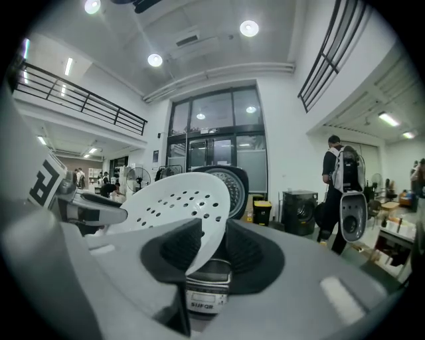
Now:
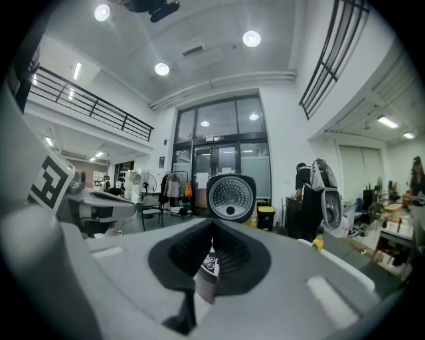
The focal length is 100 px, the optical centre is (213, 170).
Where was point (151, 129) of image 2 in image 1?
[145, 122]
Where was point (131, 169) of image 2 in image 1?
[126, 164]
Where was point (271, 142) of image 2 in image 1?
[268, 135]
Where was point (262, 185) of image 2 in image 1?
[259, 179]
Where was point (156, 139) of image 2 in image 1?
[150, 133]
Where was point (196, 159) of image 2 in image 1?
[191, 153]
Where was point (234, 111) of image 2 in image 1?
[230, 103]
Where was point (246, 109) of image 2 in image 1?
[242, 101]
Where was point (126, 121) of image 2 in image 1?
[119, 115]
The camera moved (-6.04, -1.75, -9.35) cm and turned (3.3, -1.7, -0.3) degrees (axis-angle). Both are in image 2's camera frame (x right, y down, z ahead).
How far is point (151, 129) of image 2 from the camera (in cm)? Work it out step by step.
In image 1: (145, 122)
Lens distortion: too large to triangulate
Estimated depth ≈ 401.8 cm
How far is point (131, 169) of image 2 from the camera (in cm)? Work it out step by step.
In image 1: (126, 164)
Lens distortion: too large to triangulate
Estimated depth ≈ 457.4 cm
